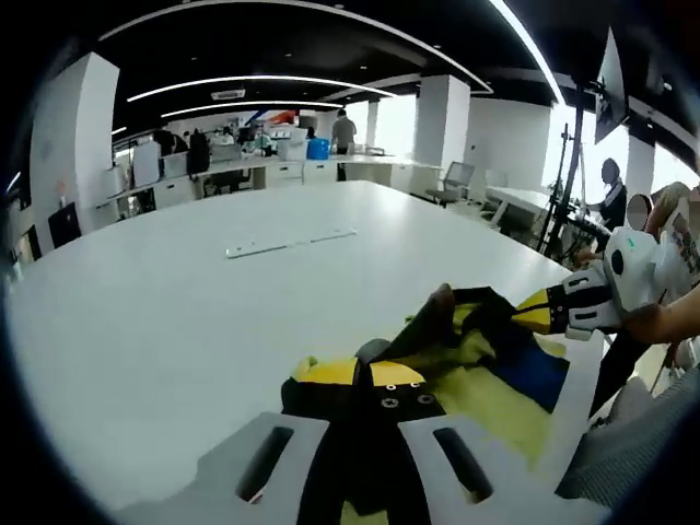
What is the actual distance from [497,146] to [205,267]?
205.59 inches

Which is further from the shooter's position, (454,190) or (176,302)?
(454,190)

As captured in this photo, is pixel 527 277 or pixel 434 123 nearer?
pixel 527 277

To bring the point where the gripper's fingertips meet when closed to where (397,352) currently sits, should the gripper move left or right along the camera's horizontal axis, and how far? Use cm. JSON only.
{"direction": "right", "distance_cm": 2.2}

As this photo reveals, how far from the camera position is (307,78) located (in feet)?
13.04

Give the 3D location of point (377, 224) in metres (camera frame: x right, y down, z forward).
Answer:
(0.047, -0.095, 0.607)

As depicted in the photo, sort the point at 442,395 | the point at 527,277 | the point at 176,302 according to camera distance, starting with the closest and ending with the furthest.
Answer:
the point at 442,395
the point at 176,302
the point at 527,277

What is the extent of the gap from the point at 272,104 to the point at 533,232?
7.00m

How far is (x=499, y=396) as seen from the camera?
18.2 cm

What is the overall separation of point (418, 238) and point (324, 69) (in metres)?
5.23

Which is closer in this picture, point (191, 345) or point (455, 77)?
point (191, 345)

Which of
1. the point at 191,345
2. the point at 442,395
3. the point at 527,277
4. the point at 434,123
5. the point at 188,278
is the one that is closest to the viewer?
the point at 442,395

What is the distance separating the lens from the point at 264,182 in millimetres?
2142

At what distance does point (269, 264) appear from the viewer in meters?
0.40

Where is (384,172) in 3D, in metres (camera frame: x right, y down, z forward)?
(0.335, -1.212, 3.009)

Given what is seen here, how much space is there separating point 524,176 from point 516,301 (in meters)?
4.67

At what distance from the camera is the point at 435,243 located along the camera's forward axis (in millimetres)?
530

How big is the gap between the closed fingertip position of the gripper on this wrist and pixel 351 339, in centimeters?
13.9

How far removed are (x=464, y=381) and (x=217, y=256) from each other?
1.537 ft

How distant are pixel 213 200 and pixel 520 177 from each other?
4.90 meters

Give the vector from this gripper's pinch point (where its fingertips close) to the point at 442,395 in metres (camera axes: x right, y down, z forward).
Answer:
(0.085, 0.083, 0.068)

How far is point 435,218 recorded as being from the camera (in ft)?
2.35

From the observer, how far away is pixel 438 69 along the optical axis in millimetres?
3085

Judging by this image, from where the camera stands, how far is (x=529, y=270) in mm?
441

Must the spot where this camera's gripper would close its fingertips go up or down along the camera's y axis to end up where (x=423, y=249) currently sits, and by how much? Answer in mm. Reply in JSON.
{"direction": "up", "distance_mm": 74}

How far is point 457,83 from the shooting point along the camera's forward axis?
319.5 centimetres

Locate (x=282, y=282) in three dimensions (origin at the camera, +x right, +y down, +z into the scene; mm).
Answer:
(-121, 34, 349)
